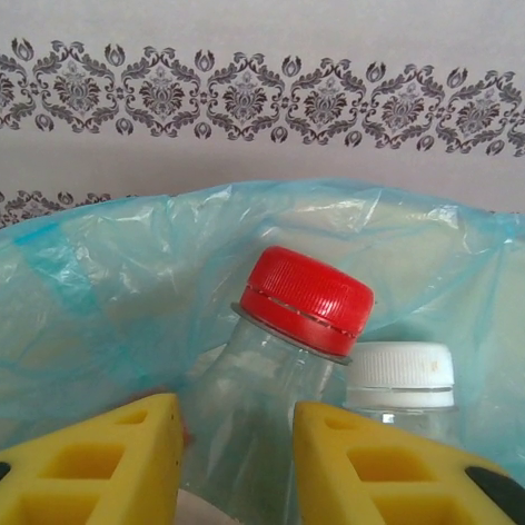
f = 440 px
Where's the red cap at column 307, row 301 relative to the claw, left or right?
right

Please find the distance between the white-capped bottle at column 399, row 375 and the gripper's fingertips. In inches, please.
2.0 inches

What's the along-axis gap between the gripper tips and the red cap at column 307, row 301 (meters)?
0.014 meters

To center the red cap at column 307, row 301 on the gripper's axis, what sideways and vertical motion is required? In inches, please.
0.6 inches to the right, 0.8 inches up

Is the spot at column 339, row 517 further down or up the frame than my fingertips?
down

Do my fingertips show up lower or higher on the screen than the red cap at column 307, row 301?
lower

